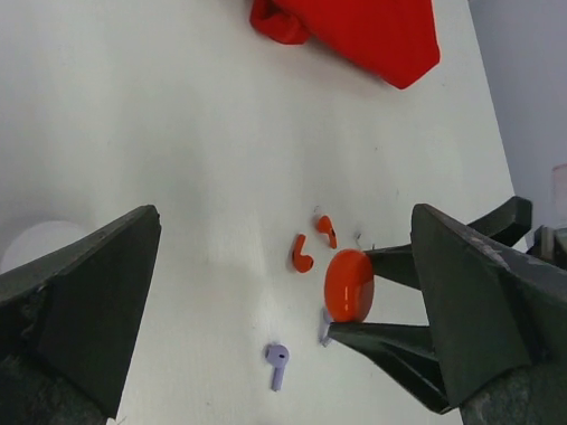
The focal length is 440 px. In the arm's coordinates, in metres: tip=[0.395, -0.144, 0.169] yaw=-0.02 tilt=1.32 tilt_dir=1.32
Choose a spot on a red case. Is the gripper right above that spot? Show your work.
Red case: pixel (349, 285)
Spot straight below the gripper: (107, 256)
Error right in the picture ≈ 0.114 m
Error up in the picture ≈ -0.016 m
Picture right, in the arm's axes = (cos(yaw), sin(yaw)) = (cos(-0.02), sin(-0.02)) = (1.000, -0.020)
Picture up, in the arm's axes = (-sin(yaw), cos(yaw)) = (0.020, 1.000)
Move = error right × picture right + error up × picture up = 0.114 × (1.000, -0.020) + (-0.016) × (0.020, 1.000) = (0.114, -0.018) m
New position = tip + move = (0.395, -0.144) + (0.114, -0.018) = (0.509, -0.162) m
Length of the move = √(0.114² + (-0.018)²) = 0.115 m
Lined up (within 0.02 m)? 0.115 ≥ 0.02, so no
